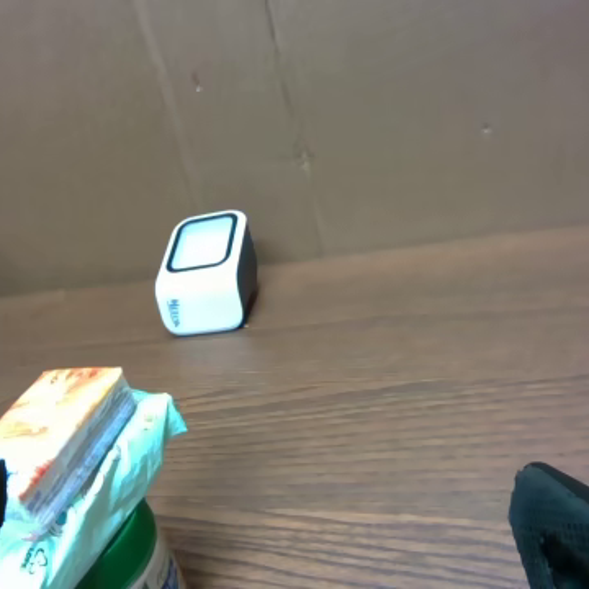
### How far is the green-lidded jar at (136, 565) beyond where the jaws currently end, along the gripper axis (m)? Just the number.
0.089

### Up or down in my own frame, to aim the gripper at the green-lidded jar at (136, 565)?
down

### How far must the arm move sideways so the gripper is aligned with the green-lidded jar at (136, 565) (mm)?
55 left

